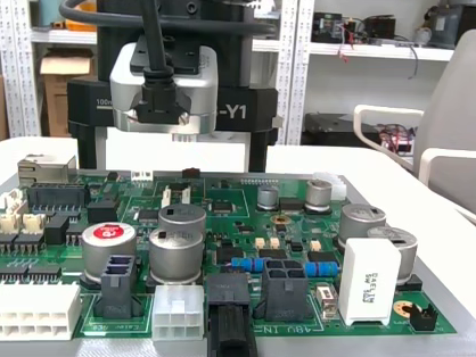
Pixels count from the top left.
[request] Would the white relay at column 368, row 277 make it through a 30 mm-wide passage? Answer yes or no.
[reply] Yes
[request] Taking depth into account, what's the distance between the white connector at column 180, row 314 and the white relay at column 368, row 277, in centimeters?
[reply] 6.1
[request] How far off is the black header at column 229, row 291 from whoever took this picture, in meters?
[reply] 0.141
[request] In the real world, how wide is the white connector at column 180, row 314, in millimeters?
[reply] 15
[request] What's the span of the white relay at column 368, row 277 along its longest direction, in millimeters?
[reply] 29
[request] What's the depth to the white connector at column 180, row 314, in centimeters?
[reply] 13.5
